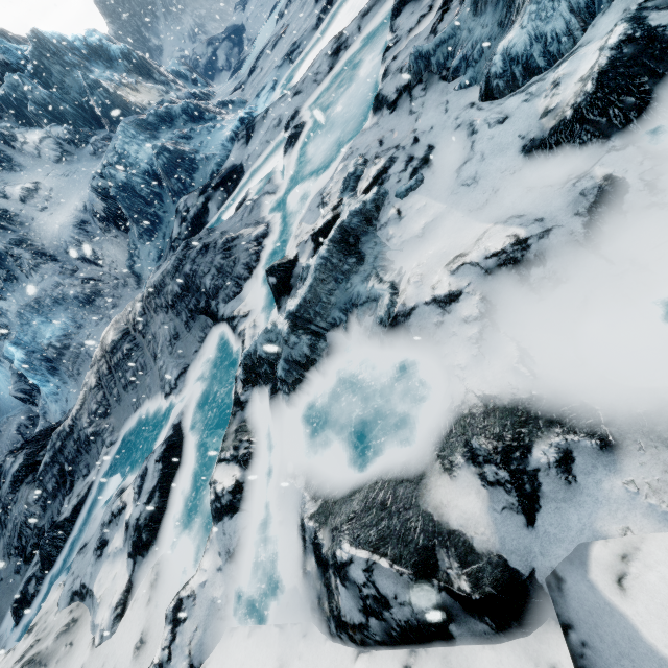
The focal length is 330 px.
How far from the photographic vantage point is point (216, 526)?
503 cm

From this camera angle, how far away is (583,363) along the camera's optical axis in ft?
9.67

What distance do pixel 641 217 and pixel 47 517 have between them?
684 inches

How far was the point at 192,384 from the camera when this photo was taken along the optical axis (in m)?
8.72

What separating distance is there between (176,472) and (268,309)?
3.93m

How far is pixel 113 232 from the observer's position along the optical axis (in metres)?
21.8

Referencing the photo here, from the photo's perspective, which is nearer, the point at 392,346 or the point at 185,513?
the point at 392,346

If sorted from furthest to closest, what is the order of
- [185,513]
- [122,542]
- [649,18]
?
[122,542] > [185,513] > [649,18]

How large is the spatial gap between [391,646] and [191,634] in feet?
10.4

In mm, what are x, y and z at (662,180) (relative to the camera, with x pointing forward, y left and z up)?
(3041, -2989, 1402)

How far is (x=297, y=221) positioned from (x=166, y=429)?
630 centimetres

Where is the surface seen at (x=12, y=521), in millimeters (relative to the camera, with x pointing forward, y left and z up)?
(12141, 11704, -6810)

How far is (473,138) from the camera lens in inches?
192

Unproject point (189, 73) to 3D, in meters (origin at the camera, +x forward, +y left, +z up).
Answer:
(35.09, 15.19, 27.36)

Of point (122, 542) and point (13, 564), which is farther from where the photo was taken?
point (13, 564)

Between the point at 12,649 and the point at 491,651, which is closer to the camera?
the point at 491,651

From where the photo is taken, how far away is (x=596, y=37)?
153 inches

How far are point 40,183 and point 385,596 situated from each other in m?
37.8

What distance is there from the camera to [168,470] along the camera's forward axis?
6.95 m

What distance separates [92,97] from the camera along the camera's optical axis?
28781 mm

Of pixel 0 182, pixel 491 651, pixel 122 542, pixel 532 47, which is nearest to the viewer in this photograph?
pixel 491 651

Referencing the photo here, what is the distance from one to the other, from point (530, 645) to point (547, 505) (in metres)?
0.91

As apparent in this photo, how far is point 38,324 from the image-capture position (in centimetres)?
1969
